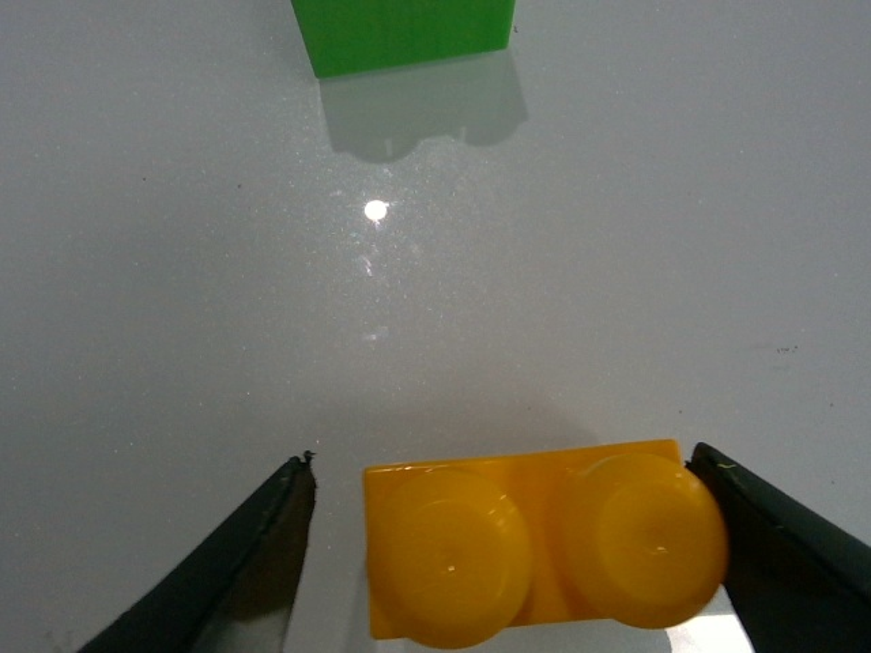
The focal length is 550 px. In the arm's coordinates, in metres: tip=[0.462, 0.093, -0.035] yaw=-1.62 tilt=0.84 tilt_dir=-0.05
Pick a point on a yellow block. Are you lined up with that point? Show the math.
Yellow block: pixel (538, 538)
Where the gripper would land if it went straight down: (483, 448)
Error right in the image ≈ 0.009 m
Error up in the image ≈ -0.016 m
Image right, in the arm's axes = (cos(yaw), sin(yaw)) = (cos(-1.62), sin(-1.62)) = (-0.049, -0.999)
Image up, in the arm's axes = (-sin(yaw), cos(yaw)) = (0.999, -0.049)
Move = error right × image right + error up × image up = 0.009 × (-0.049, -0.999) + (-0.016) × (0.999, -0.049) = (-0.016, -0.008) m
New position = tip + move = (0.462, 0.093) + (-0.016, -0.008) = (0.446, 0.085) m
Length of the move = √((-0.016)² + (-0.008)²) = 0.018 m
Lined up (within 0.02 m)? 0.018 < 0.02, so yes
